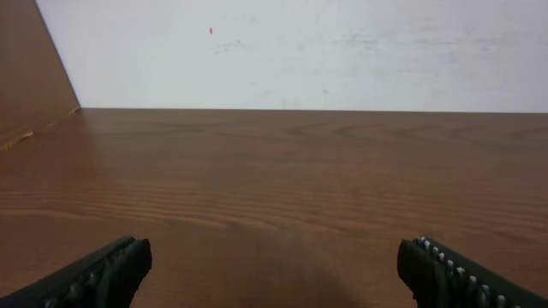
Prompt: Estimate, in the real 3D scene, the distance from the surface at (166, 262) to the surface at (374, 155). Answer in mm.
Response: Around 338 millimeters.

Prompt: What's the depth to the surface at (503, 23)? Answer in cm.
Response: Around 49.6 centimeters.

